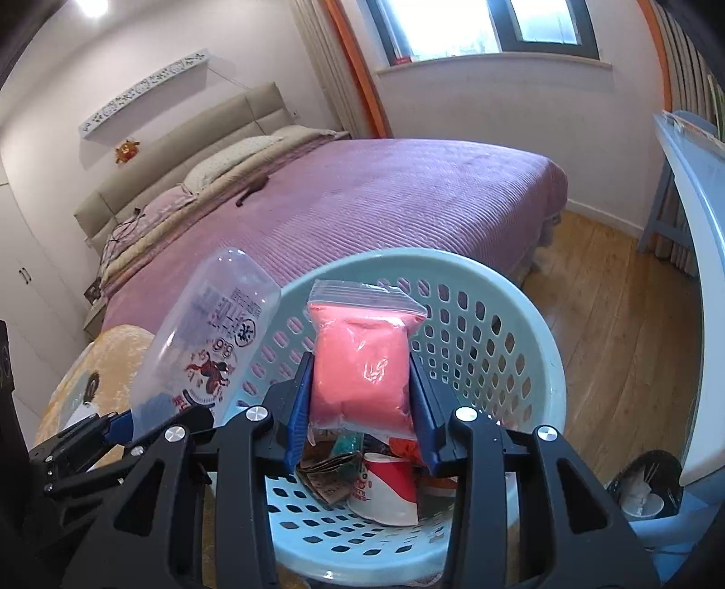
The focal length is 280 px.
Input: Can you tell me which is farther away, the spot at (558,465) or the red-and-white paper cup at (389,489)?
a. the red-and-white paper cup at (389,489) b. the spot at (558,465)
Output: a
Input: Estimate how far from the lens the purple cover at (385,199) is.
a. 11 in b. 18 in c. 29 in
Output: c
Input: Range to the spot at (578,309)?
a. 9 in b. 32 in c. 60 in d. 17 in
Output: b
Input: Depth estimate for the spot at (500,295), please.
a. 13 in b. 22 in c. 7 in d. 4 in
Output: c
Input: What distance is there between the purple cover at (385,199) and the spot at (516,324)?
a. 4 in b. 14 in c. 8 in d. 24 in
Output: d
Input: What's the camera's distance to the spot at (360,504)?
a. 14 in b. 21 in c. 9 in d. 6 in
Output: c
